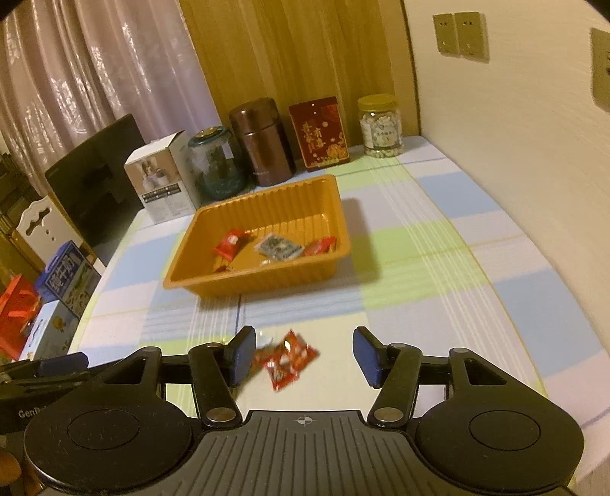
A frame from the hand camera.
Input: Let me know the depth of the tray. Answer in a sentence.
Output: I'd say 39.2 cm.
Input: Let me know the depth of the red packet. Answer in a sentence.
Output: I'd say 31.0 cm.
Input: Grasp planning: width of the red packet? Tell me briefly.
Output: Maybe 3.9 cm.
Input: How long would the red packet be if I held it up to a ruler? Answer in a sentence.
Output: That's around 5.7 cm.
Input: How long would a straight line from the red packet at (288, 361) to the tray at (259, 283) be? Tell me briefly.
Output: Roughly 12.5 cm in a straight line.
